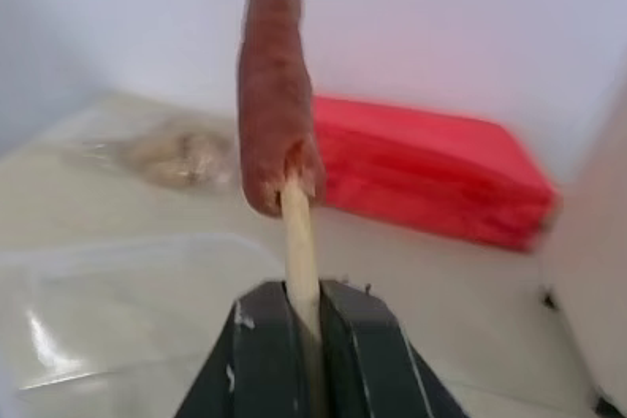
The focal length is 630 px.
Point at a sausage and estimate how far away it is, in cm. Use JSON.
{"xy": [279, 148], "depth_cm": 12.0}
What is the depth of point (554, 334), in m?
0.389
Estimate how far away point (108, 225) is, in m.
0.405
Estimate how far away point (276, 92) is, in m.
0.131
